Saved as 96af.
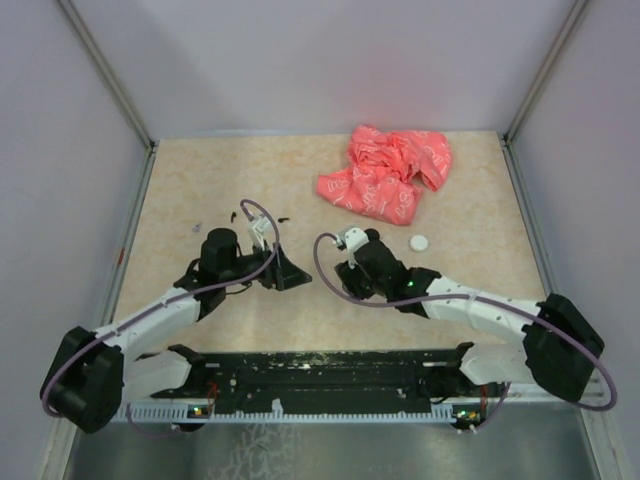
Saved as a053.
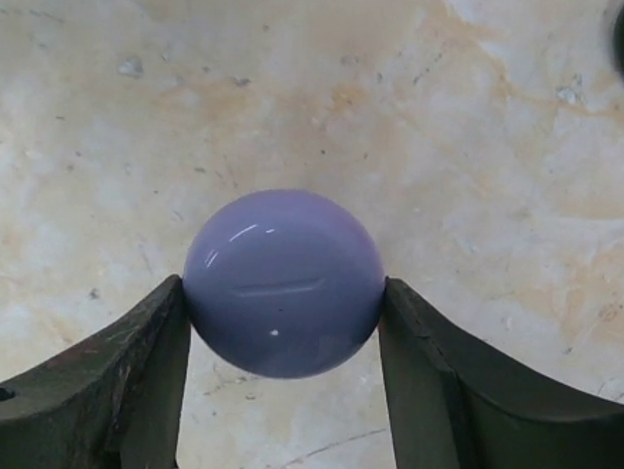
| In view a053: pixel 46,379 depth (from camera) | 82 millimetres |
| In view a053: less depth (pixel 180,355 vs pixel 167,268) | pixel 180,355 |
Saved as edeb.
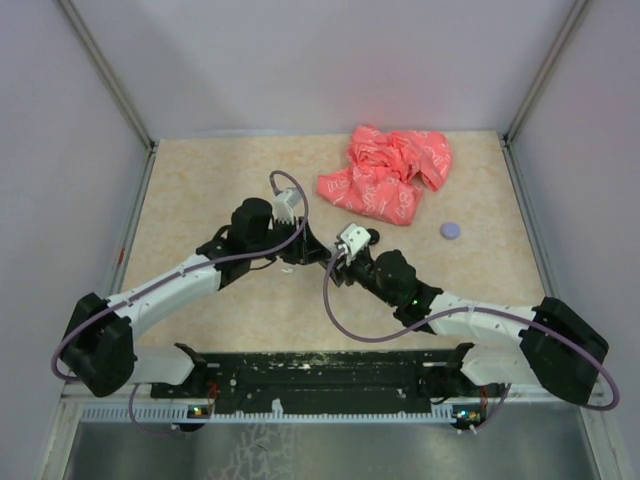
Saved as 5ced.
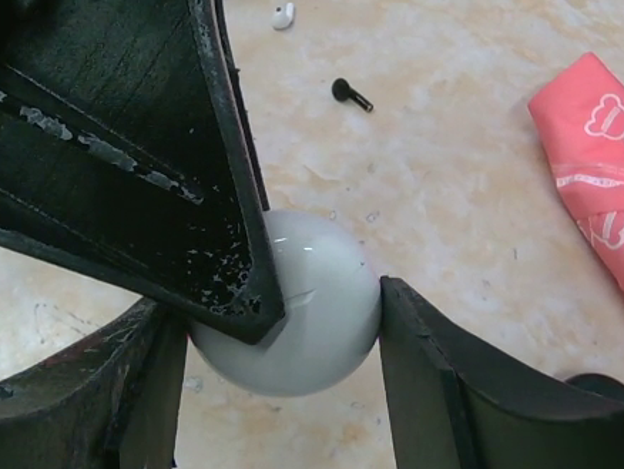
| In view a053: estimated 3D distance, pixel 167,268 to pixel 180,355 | 92 millimetres |
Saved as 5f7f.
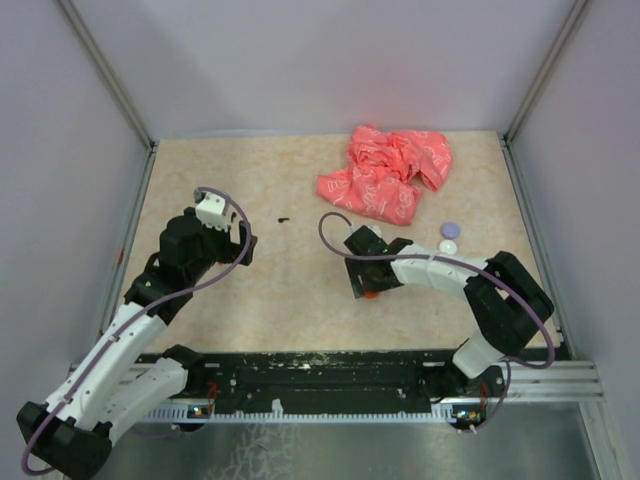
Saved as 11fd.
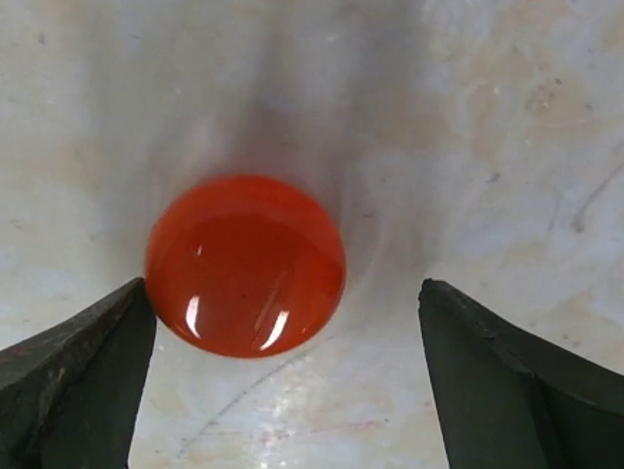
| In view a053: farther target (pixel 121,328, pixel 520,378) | pixel 121,328 |
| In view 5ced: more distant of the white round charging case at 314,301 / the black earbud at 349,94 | the black earbud |
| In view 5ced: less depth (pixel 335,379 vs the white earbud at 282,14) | pixel 335,379 |
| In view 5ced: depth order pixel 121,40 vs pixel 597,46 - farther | pixel 597,46 |
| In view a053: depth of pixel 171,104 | 214 millimetres |
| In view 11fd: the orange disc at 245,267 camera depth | 130 millimetres |
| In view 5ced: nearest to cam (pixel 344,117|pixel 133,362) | pixel 133,362 |
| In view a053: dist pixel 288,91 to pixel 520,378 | 157 millimetres |
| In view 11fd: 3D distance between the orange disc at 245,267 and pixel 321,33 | 55 millimetres |
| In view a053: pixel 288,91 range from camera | 214 millimetres |
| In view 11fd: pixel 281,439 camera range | 189 millimetres |
